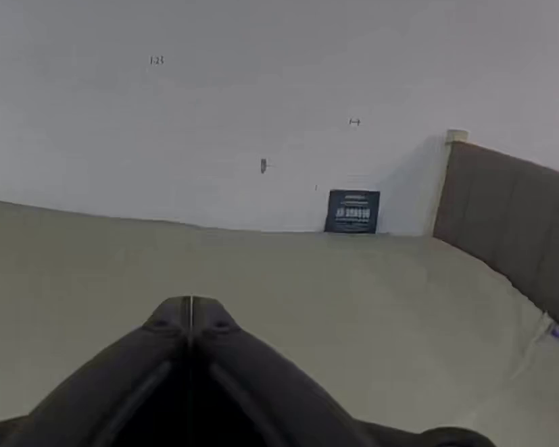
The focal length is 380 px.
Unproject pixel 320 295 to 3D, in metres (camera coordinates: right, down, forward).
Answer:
(0.090, 0.154, 0.824)

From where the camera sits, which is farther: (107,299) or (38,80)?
(38,80)

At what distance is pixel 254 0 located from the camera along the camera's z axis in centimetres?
96.3

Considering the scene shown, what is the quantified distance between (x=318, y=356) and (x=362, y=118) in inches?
30.55

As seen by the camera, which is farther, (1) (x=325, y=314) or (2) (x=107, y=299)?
(1) (x=325, y=314)

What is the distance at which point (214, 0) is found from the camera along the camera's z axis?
3.086ft

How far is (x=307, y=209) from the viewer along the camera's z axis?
1.226m

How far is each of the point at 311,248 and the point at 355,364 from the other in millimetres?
490

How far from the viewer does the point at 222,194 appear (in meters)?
1.151

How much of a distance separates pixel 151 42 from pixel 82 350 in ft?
2.735

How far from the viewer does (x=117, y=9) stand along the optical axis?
2.924 ft

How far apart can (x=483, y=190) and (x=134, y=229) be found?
38.34 inches

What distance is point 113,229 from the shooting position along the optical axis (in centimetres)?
97.9

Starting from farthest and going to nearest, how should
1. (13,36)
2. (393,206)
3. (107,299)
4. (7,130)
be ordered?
(393,206) → (7,130) → (13,36) → (107,299)

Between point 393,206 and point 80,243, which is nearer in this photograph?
point 80,243

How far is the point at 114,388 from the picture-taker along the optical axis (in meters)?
0.070

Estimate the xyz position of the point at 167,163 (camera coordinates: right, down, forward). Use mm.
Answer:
(-326, -172, 1085)

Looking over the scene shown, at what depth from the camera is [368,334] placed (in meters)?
0.702

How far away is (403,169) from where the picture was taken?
1.248m

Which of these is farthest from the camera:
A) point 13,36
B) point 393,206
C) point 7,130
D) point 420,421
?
point 393,206

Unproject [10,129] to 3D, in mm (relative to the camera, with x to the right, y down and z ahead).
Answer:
(-817, -255, 947)

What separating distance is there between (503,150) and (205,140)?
3.627ft

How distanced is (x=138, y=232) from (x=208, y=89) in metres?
0.452
